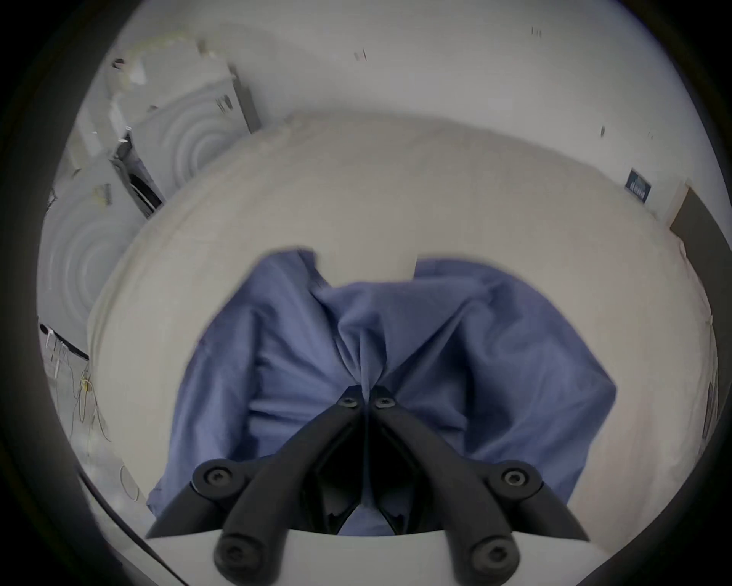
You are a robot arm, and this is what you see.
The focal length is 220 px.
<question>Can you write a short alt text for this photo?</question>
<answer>A black robot gripper pinches a crumpled blue garment on a pale, cloth-covered surface.</answer>
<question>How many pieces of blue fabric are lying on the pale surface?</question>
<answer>There is one piece of blue fabric.</answer>
<question>Tell me: the shirt at x=494, y=336 or the spot at x=215, y=195, which is nearer the camera? Reply in plain English.</question>
<answer>Pretty sure it's the shirt at x=494, y=336.</answer>
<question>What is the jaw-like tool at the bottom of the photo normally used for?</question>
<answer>Gripping and holding things</answer>
<question>Give the depth of the spot at x=183, y=359 relative to the camera. Report lengths in centimeters. Roughly is fine. Reply in plain English.</question>
<answer>17 cm or so.</answer>
<question>Which is at less depth: the spot at x=480, y=401 or the spot at x=320, y=230? Reply in plain English.</question>
<answer>The spot at x=480, y=401 sits closer.</answer>
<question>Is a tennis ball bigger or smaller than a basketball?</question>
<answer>A tennis ball is smaller than a basketball.</answer>
